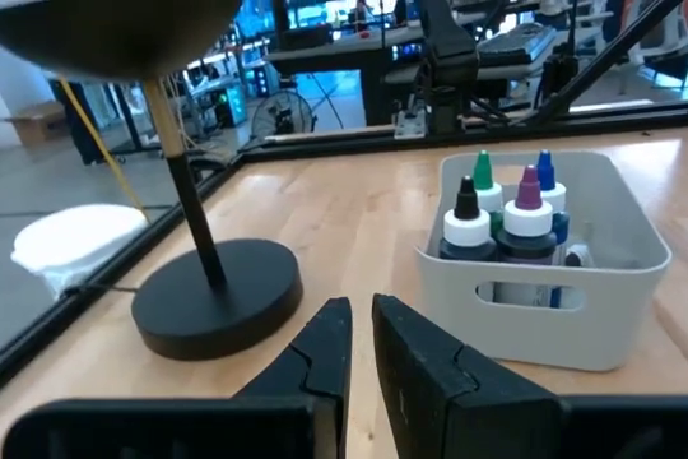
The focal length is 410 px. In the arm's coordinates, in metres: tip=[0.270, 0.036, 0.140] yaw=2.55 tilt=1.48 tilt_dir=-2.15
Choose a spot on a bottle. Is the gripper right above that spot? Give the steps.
Bottle: at (526, 240)
Where the gripper would land: below the image
Error right in the image ≈ 0.106 m
Error up in the image ≈ 0.133 m
Image right, in the arm's axes = (cos(yaw), sin(yaw)) = (cos(2.55), sin(2.55)) = (-0.830, 0.558)
Image up, in the arm's axes = (-sin(yaw), cos(yaw)) = (-0.558, -0.830)
Move = error right × image right + error up × image up = 0.106 × (-0.830, 0.558) + 0.133 × (-0.558, -0.830) = (-0.162, -0.051) m
Goal = tip + move = (0.270, 0.036) + (-0.162, -0.051) = (0.108, -0.015) m
Length of the move = √((-0.162)² + (-0.051)²) = 0.170 m
Lined up (within 0.02 m)? 0.170 ≥ 0.02, so no
